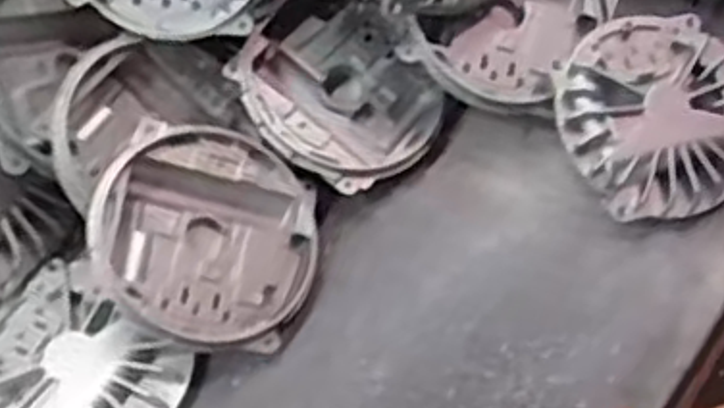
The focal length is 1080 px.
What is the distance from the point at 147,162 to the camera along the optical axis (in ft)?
1.78

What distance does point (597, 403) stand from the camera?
0.51m

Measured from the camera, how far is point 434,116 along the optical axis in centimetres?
60.0

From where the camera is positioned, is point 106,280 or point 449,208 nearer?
point 106,280

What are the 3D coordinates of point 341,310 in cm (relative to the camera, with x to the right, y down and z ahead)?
(-1.0, 5.4, 55.6)

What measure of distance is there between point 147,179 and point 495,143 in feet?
0.62

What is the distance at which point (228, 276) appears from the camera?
54.0 cm

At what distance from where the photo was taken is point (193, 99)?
587 millimetres

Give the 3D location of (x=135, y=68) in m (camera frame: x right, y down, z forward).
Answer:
(-0.115, -0.070, 0.576)

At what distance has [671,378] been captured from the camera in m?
0.51

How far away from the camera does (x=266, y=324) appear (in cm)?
54.3

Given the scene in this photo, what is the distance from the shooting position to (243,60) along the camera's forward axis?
22.82 inches

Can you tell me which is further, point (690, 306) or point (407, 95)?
point (407, 95)

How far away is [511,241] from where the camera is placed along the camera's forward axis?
0.56 metres

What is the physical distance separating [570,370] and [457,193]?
118mm

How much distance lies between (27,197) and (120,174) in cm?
7.0

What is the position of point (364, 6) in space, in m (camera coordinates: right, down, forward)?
(0.002, -0.111, 0.610)

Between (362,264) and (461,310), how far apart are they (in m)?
0.06

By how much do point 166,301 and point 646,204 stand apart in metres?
0.24

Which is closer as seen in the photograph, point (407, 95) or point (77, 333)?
point (77, 333)

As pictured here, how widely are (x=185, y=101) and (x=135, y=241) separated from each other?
93mm
